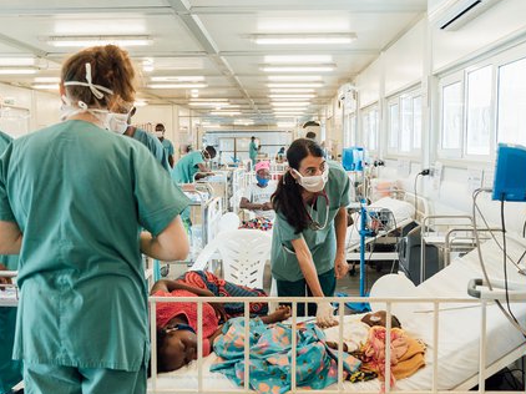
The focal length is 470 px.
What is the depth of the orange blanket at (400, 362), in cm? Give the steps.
Edges: (362, 357), (425, 357)
Physical size ≈ 26.4 cm
Apparent size = 425 - 362 = 63 px
Distance from the camera = focal length * physical size / apparent size = 470 * 26.4 / 63 = 197.0 cm
